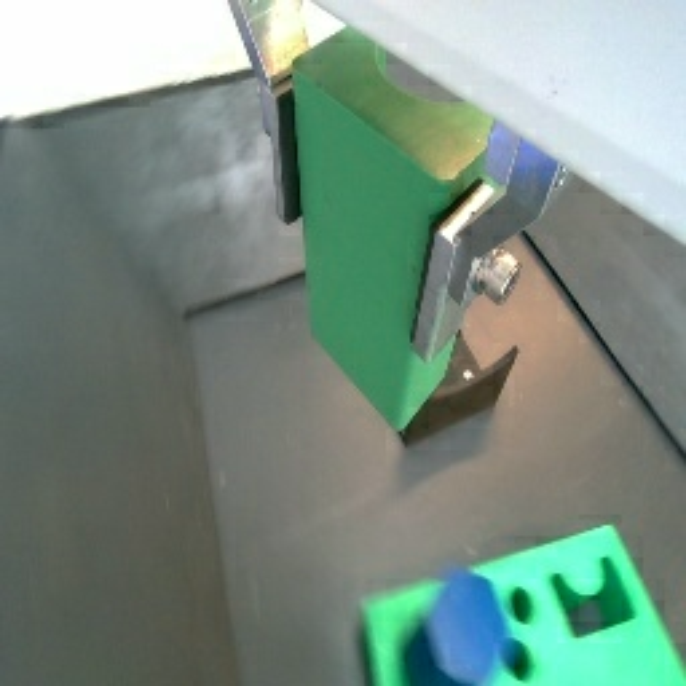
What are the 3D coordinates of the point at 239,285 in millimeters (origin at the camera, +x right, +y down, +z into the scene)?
(-125, -60, 550)

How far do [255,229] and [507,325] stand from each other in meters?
0.343

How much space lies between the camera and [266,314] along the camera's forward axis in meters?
0.546

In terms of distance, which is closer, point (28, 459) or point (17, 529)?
point (17, 529)

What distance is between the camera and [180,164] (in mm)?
525

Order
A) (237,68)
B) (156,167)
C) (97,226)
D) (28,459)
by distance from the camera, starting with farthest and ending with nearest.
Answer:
(237,68) > (156,167) > (97,226) > (28,459)

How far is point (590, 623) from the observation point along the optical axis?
37.2 centimetres

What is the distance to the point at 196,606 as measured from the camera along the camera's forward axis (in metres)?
0.349

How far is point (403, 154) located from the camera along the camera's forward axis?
0.116m

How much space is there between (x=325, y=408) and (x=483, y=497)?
183 mm

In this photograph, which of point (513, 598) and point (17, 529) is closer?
point (17, 529)

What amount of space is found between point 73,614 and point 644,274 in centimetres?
63.8

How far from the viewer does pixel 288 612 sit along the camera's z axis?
1.244ft

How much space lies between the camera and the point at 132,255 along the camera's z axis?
0.507m

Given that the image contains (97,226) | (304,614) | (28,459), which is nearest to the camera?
(28,459)

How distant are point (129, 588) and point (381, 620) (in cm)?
19.4

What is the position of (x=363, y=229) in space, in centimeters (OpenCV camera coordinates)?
(1.0, -3.1, 15.1)

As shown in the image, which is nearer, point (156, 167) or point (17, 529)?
point (17, 529)

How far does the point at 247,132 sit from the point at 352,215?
44.3 cm

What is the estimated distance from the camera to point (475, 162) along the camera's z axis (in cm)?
11.4

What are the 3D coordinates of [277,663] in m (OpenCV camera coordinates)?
(-0.050, 0.206, 0.360)

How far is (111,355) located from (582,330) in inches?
22.06

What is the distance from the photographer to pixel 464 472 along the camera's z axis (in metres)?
0.448
